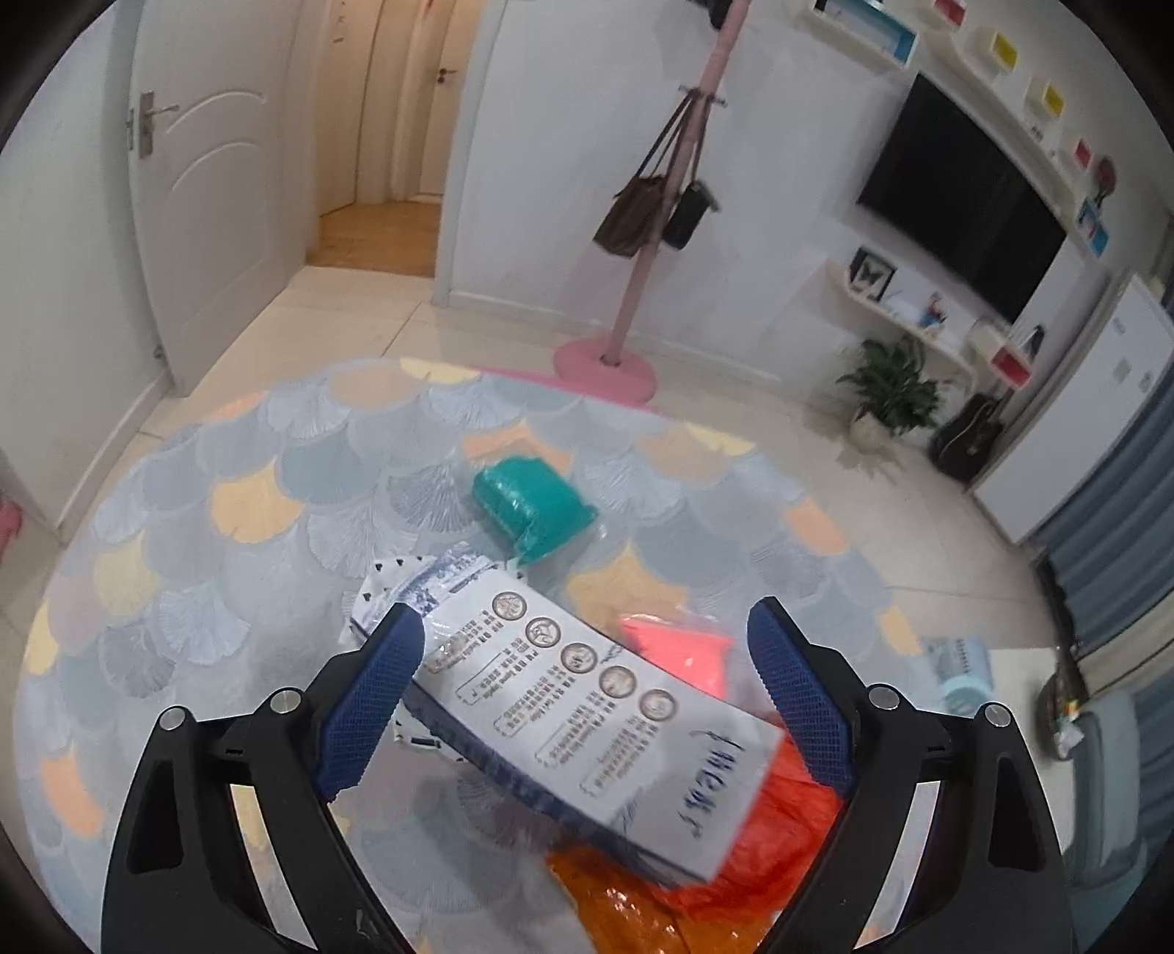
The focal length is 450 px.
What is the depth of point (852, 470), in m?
1.643
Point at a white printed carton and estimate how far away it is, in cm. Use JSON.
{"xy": [588, 705], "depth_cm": 11.1}
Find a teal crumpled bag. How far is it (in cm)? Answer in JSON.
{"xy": [533, 503], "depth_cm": 19.7}
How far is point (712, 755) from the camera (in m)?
0.103
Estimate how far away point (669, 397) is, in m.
1.577
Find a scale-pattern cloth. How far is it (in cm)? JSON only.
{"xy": [221, 529], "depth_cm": 16.9}
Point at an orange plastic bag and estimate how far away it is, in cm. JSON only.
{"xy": [783, 834], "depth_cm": 11.0}
